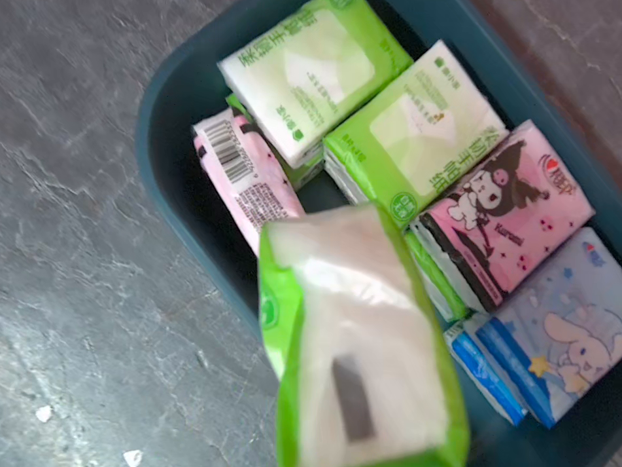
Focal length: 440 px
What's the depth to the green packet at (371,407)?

60 millimeters.

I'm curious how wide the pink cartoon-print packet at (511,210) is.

52 millimeters.

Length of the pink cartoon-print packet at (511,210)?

73 millimeters.

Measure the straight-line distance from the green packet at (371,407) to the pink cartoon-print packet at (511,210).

162 millimeters.

